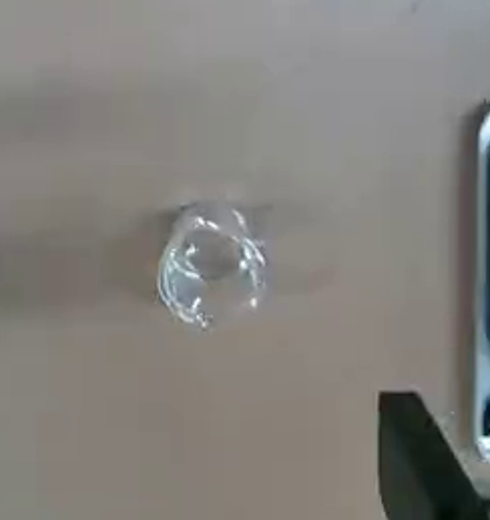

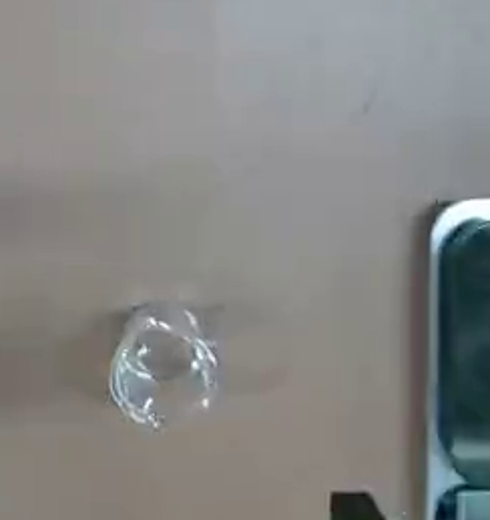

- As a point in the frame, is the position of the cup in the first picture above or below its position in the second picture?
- Above.
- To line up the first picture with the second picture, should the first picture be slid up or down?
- Down.
